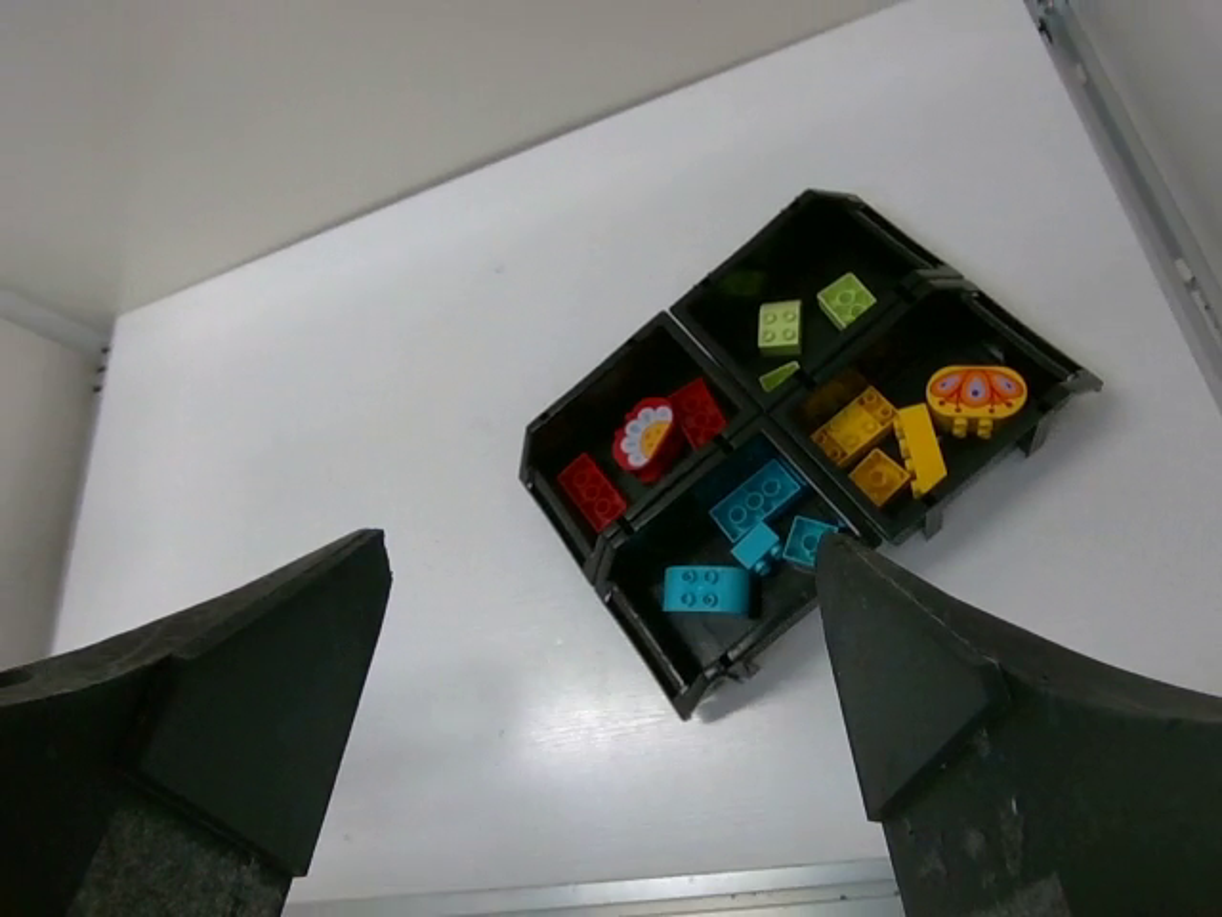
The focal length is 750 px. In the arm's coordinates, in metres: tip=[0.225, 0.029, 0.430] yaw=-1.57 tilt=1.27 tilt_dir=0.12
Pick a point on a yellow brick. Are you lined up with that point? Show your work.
Yellow brick: at (913, 425)
Where the gripper would land if lowered vertically: (851, 693)
Error right in the image ≈ 0.064 m
Error up in the image ≈ 0.175 m
Image right, in the arm's axes = (cos(yaw), sin(yaw)) = (cos(-1.57), sin(-1.57)) = (0.001, -1.000)
Image up, in the arm's axes = (-sin(yaw), cos(yaw)) = (1.000, 0.001)
Move = error right × image right + error up × image up = 0.064 × (0.001, -1.000) + 0.175 × (1.000, 0.001) = (0.175, -0.064) m
New position = tip + move = (0.225, 0.029) + (0.175, -0.064) = (0.400, -0.035) m
Length of the move = √(0.175² + (-0.064)²) = 0.186 m
Lined up (within 0.02 m)? 0.186 ≥ 0.02, so no
